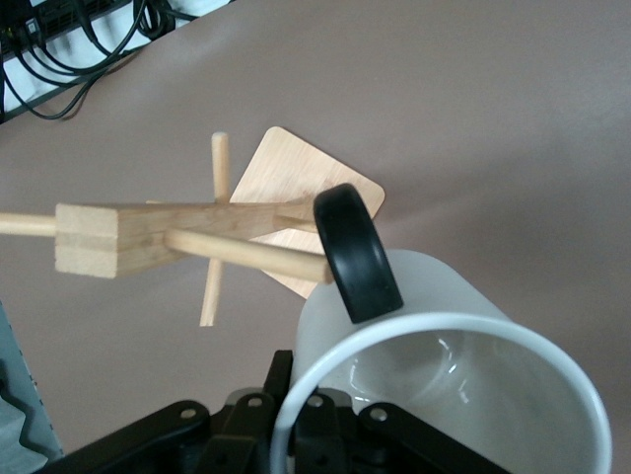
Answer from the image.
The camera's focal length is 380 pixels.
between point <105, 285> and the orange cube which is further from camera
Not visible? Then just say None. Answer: None
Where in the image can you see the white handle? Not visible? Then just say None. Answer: None
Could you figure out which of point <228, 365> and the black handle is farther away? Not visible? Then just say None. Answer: point <228, 365>
